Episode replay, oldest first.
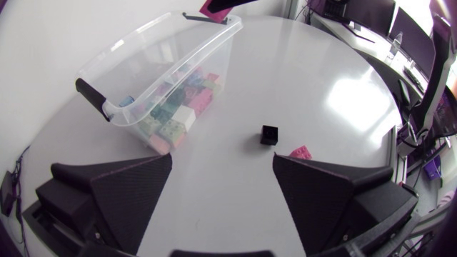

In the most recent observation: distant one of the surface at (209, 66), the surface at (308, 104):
surface at (308, 104)
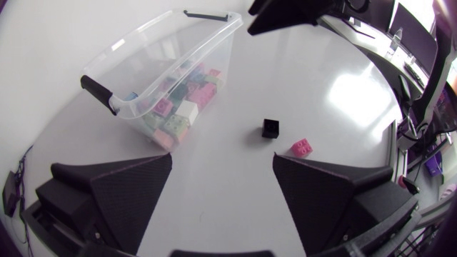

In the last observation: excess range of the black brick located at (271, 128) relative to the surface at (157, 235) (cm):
9.9
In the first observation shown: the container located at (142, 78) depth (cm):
32.7
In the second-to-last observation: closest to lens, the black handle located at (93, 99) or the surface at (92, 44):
black handle located at (93, 99)
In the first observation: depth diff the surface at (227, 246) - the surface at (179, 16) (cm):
-12.6
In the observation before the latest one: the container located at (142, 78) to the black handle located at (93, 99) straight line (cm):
19.9
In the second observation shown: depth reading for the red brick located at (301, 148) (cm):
28.0
